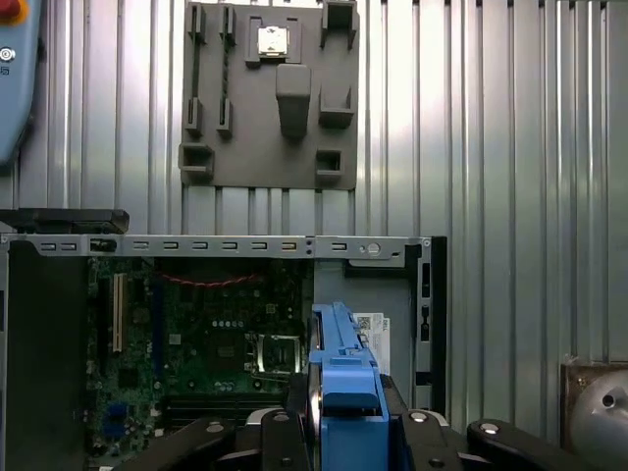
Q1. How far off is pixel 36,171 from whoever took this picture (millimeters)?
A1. Approximately 449 millimeters.

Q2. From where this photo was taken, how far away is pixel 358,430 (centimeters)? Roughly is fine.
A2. It's roughly 11 centimeters from the lens.

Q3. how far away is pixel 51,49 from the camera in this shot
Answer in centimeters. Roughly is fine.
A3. The depth is 46 centimeters.

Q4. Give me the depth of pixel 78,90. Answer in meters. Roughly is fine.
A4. Somewhere near 0.45 meters.

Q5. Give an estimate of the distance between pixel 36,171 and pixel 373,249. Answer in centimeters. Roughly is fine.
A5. approx 41 centimeters

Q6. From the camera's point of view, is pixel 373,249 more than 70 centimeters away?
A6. no

